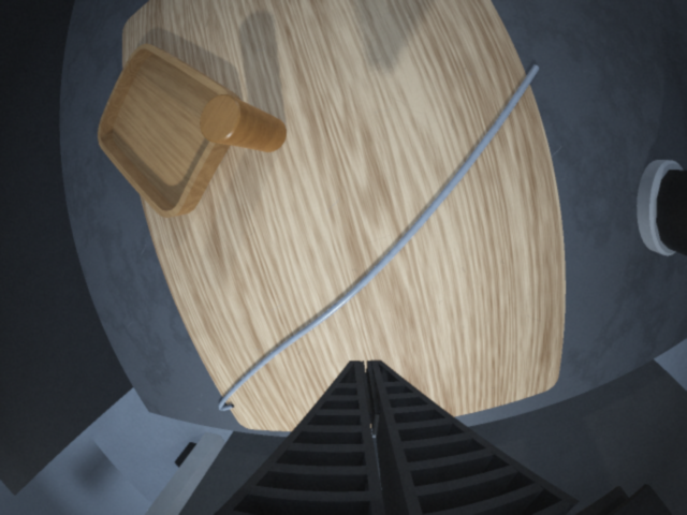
Guess how far the tray seen at (161, 130) is from the lens. (Unit: cm) No need to be exact. 20 centimetres
How far away does the cylinder seen at (240, 124) sit from the point where this was shot, in cm? No need to be exact. 13 centimetres
Assess if the spot at (549, 234) is at a larger distance from the camera than the spot at (447, 387). No
Find the depth of the spot at (60, 342). (Unit: cm) No need to be exact. 30 centimetres
How far is the spot at (200, 63) from where the picture was taken, in cm? No need to be exact. 18 centimetres
Depth estimate for the spot at (487, 262), please. (Unit: cm) No need to be exact. 19 centimetres
Estimate how far from the lens the spot at (386, 241) is. (Unit: cm) No need to be exact. 20 centimetres
